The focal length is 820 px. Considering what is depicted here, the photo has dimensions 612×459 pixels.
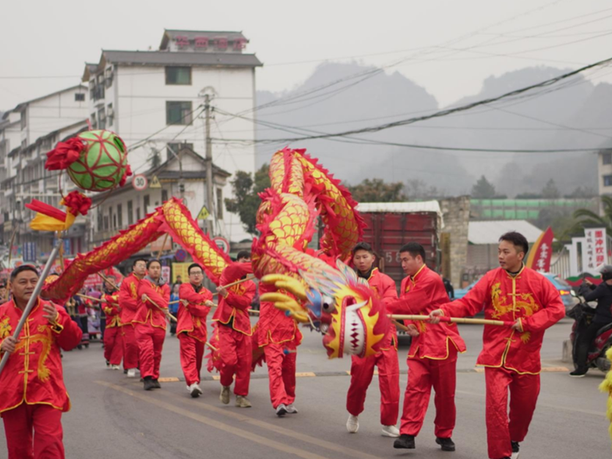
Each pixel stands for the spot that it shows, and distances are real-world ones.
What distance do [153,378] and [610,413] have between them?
23.9 feet

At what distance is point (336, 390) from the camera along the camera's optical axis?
10.9 metres

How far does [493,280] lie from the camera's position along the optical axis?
21.9ft

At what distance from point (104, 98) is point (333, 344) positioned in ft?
183

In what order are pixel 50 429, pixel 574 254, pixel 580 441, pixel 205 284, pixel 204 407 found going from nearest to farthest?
pixel 50 429 → pixel 580 441 → pixel 204 407 → pixel 574 254 → pixel 205 284

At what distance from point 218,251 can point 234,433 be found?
8.89ft

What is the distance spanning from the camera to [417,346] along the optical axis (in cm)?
734

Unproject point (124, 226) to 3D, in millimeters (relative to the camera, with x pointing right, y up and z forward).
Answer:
(-11161, 157, 50441)

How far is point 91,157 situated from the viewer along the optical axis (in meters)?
6.27

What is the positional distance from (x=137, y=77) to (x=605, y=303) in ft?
154

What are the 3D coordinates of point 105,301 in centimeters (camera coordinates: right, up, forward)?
(-335, -121, 1372)

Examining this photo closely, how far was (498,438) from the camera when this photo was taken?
6207 millimetres

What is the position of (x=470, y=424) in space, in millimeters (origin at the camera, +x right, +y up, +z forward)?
(1673, -1981, 8282)

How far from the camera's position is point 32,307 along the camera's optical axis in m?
5.77

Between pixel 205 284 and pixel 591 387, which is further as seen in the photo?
pixel 205 284

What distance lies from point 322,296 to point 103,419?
4.94m

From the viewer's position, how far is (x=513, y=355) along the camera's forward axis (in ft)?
21.0

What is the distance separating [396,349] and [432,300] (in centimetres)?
77

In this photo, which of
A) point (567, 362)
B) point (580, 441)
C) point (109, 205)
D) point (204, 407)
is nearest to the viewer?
point (580, 441)

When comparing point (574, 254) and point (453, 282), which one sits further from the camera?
point (453, 282)

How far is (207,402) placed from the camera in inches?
394

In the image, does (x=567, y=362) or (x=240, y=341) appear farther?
(x=567, y=362)

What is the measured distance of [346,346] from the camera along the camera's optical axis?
4896 millimetres
